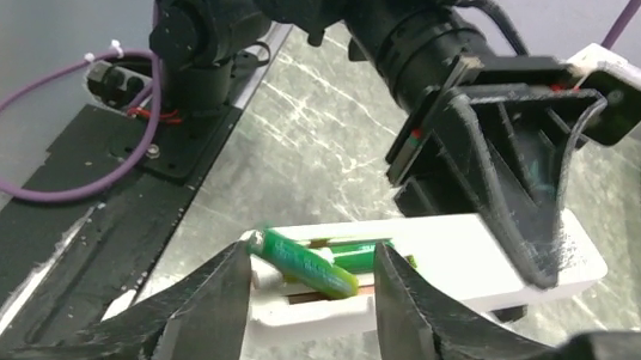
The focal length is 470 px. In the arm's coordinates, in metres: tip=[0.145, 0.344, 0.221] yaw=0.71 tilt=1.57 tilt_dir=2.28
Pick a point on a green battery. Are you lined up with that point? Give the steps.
Green battery: at (300, 261)
Where the gripper would land if it went straight down: (310, 256)
Gap right in the image ≈ -0.003 m
Gap up in the image ≈ -0.002 m
Image right, in the arm's axes = (cos(yaw), sin(yaw)) = (cos(0.71), sin(0.71)) = (0.758, 0.652)
Image up, in the arm's axes = (-sin(yaw), cos(yaw)) = (-0.652, 0.758)
Move = gap right · image right + gap up · image up = -0.003 · (0.758, 0.652) + (-0.002) · (-0.652, 0.758) = (-0.001, -0.003) m
Goal = tip + move = (0.145, 0.344) + (-0.001, -0.003) = (0.144, 0.341) m
Distance to move = √((-0.001)² + (-0.003)²) = 0.003 m
Lined up (within 0.02 m)? 0.003 < 0.02, so yes
